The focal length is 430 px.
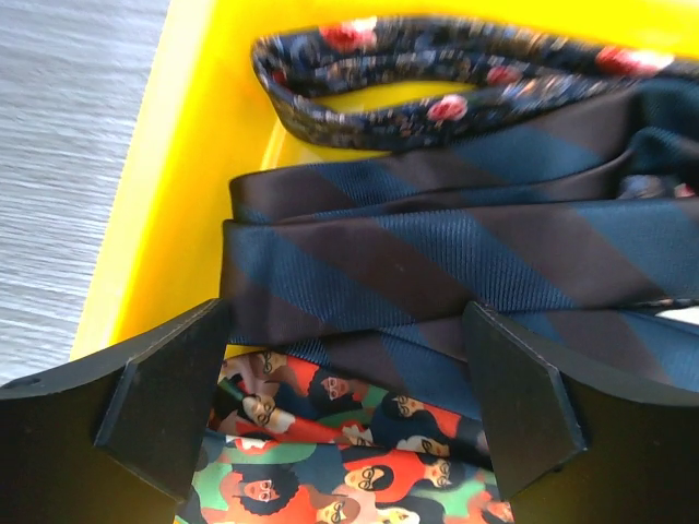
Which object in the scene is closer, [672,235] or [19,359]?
[672,235]

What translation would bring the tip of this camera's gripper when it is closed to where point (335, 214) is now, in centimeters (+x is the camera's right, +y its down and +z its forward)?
(-0.2, -3.3, -1.1)

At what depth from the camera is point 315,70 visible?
0.139 metres

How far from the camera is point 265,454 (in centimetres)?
12.6

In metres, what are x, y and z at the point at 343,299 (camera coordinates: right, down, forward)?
(-0.002, 0.012, 0.139)

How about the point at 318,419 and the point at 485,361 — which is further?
the point at 318,419

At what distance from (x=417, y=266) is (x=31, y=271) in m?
0.168

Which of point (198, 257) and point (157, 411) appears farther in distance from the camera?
point (198, 257)

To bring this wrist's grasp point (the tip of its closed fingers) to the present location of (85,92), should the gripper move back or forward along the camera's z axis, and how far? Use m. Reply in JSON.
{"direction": "forward", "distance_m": 0.034}

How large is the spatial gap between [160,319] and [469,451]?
0.111 m

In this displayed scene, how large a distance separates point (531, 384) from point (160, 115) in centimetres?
11.2

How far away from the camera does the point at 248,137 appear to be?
0.149m

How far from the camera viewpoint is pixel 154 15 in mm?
181

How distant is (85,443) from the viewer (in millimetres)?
71

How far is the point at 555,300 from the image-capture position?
0.137m

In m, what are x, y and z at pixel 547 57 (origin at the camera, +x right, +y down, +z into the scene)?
(0.059, -0.061, 0.126)

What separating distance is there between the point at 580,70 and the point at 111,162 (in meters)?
0.180

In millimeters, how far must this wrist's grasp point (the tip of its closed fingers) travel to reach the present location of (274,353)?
31

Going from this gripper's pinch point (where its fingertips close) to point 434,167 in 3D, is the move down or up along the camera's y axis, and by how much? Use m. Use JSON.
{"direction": "up", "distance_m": 0.050}

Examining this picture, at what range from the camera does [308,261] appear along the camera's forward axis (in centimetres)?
13.4

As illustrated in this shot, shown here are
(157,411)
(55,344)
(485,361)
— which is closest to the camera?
(157,411)

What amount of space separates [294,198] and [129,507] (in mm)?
93

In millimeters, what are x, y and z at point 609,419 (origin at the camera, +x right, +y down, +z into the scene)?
(40, 24, 65)

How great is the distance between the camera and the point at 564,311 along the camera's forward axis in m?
0.141

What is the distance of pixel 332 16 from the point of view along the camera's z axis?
0.129m

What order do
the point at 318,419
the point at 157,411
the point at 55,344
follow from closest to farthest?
the point at 157,411 < the point at 318,419 < the point at 55,344
